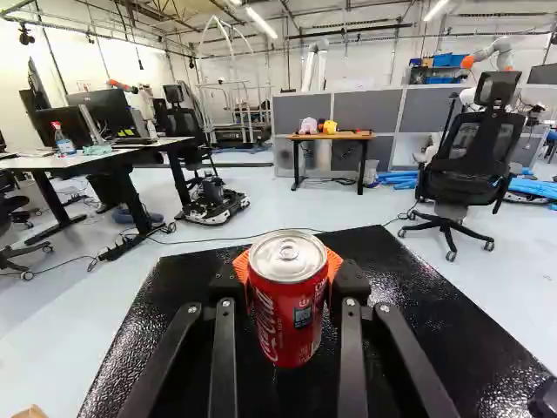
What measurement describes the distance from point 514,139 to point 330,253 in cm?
176.6

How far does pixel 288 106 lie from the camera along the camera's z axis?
281.8 centimetres

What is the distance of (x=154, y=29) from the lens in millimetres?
6079

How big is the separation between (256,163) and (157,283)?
13.343 feet

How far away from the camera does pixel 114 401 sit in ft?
0.637

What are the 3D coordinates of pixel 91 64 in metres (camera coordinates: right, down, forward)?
(-5.133, -4.009, 5.232)

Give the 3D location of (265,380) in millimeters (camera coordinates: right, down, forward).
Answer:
(-22, 166, 212)

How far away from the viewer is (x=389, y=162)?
2.939 metres

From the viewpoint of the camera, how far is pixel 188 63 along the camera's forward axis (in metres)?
6.708

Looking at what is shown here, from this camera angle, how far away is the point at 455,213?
1.673 meters

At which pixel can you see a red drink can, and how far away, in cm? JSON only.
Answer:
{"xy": [285, 324], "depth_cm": 14.7}

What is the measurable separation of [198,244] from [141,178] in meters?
2.819

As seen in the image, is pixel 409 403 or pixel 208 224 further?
pixel 208 224

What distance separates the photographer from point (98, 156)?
1.471 metres

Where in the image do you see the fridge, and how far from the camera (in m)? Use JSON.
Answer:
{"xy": [365, 244], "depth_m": 0.406}

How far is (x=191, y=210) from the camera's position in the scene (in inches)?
84.88

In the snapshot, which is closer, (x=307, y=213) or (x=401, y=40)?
(x=307, y=213)

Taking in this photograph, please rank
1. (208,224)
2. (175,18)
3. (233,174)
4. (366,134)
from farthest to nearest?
(175,18)
(233,174)
(366,134)
(208,224)

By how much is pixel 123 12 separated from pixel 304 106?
22.056 ft
